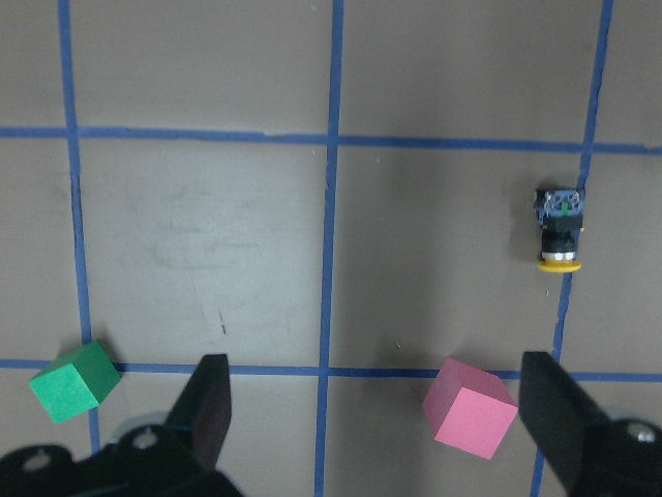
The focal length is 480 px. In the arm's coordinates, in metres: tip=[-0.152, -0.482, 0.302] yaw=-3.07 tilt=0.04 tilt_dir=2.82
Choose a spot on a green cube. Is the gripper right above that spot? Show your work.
Green cube: at (74, 383)
Spot straight below the gripper: (347, 216)
Gap right in the picture ≈ -0.251 m
Gap up in the picture ≈ -0.139 m
Picture right, in the arm's axes = (cos(yaw), sin(yaw)) = (cos(-3.07), sin(-3.07)) = (-0.997, -0.072)
Picture up, in the arm's axes = (-sin(yaw), cos(yaw)) = (0.072, -0.997)
Move = gap right × picture right + gap up × picture up = -0.251 × (-0.997, -0.072) + (-0.139) × (0.072, -0.997) = (0.240, 0.157) m
Target = tip + move = (-0.152, -0.482) + (0.240, 0.157) = (0.088, -0.325) m
Distance to move = √(0.240² + 0.157²) = 0.287 m
Lined up (within 0.02 m)? 0.287 ≥ 0.02, so no
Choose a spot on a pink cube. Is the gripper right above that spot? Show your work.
Pink cube: at (470, 408)
Spot straight below the gripper: (347, 216)
Gap right in the picture ≈ 0.108 m
Gap up in the picture ≈ -0.170 m
Picture right, in the arm's axes = (cos(yaw), sin(yaw)) = (cos(-3.07), sin(-3.07)) = (-0.997, -0.072)
Picture up, in the arm's axes = (-sin(yaw), cos(yaw)) = (0.072, -0.997)
Move = gap right × picture right + gap up × picture up = 0.108 × (-0.997, -0.072) + (-0.170) × (0.072, -0.997) = (-0.120, 0.162) m
Target = tip + move = (-0.152, -0.482) + (-0.120, 0.162) = (-0.272, -0.320) m
Distance to move = √((-0.120)² + 0.162²) = 0.202 m
Lined up (within 0.02 m)? 0.202 ≥ 0.02, so no
